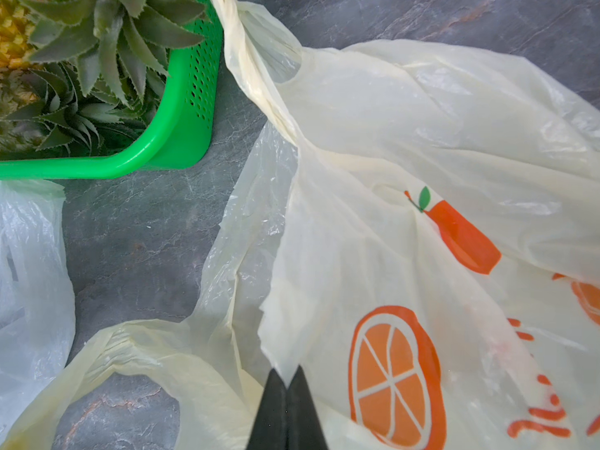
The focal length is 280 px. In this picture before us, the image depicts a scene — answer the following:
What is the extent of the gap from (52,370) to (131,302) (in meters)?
0.128

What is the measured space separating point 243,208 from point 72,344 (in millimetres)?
255

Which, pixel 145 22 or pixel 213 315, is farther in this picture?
pixel 213 315

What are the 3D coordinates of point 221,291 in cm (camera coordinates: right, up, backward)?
(-7.4, -5.8, -25.5)

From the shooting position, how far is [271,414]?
0.233ft

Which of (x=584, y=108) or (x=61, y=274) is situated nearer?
(x=584, y=108)

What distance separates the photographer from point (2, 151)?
26.9 centimetres

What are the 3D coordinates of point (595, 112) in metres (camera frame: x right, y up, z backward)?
(0.193, 0.069, -0.190)

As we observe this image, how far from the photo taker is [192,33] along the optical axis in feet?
0.554

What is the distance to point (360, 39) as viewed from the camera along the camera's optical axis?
10.04 inches

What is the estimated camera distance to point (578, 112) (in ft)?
0.633

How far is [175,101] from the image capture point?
0.185 meters

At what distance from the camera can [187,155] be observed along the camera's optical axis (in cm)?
25.5

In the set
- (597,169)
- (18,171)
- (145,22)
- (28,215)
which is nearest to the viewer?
(145,22)

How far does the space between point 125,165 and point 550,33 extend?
0.326m

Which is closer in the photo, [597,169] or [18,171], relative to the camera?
[597,169]

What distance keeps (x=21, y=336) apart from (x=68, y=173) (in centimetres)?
23.2

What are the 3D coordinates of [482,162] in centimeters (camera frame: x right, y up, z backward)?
(12.8, 4.1, -20.1)

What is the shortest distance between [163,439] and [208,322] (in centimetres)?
11.7

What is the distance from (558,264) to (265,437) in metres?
0.212

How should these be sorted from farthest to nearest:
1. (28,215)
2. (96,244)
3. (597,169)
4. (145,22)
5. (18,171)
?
(96,244)
(28,215)
(18,171)
(597,169)
(145,22)

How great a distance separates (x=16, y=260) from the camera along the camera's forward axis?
11.40 inches

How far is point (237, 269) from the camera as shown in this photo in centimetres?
25.3
